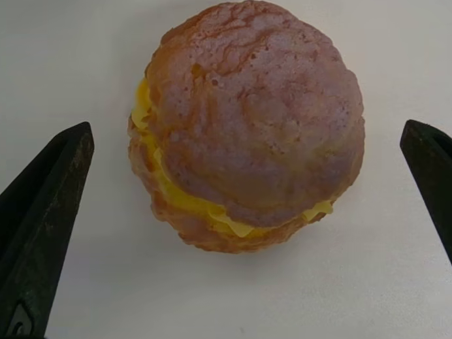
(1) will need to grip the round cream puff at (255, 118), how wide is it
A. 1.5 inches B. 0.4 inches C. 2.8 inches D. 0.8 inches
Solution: C. 2.8 inches
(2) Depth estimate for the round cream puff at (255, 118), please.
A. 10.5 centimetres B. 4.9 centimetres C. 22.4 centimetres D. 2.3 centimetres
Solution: A. 10.5 centimetres
